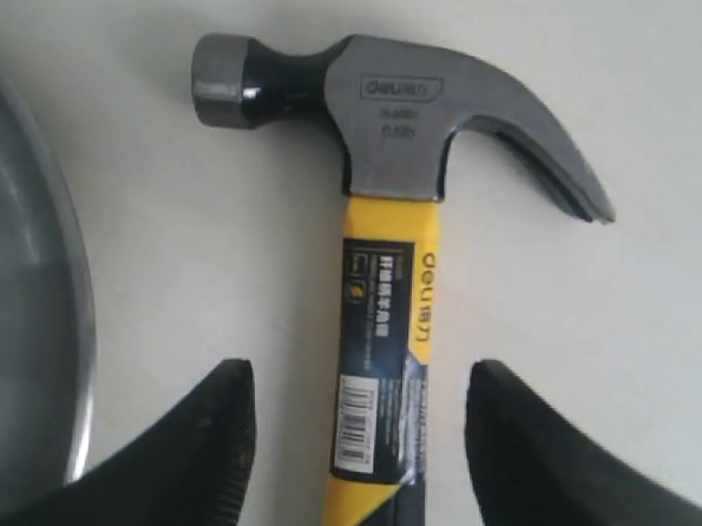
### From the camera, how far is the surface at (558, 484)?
75 millimetres.

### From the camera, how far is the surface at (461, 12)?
162 millimetres.

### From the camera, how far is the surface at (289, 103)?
144 millimetres.

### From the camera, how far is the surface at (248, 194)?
164 millimetres.

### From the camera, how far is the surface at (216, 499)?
94 millimetres.

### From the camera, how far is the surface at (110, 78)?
162 millimetres.

